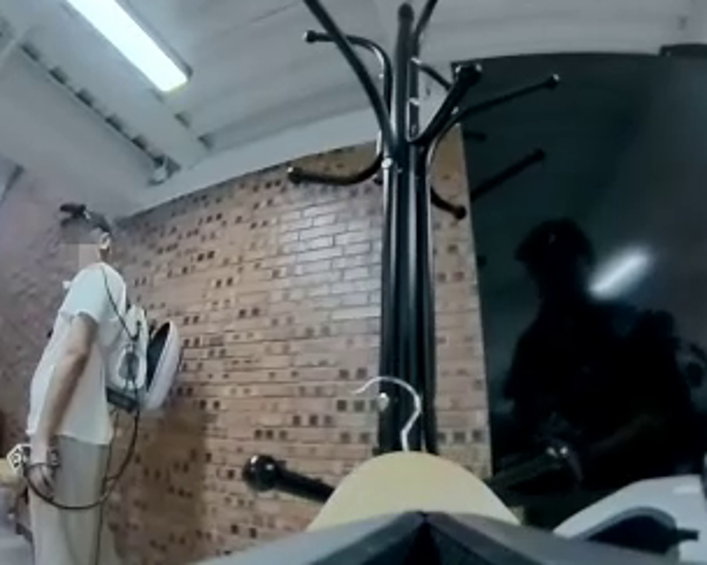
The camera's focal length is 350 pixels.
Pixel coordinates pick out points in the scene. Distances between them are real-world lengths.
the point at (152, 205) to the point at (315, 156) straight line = 112 cm
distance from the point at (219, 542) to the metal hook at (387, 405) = 136 cm
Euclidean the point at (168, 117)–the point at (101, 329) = 138 cm
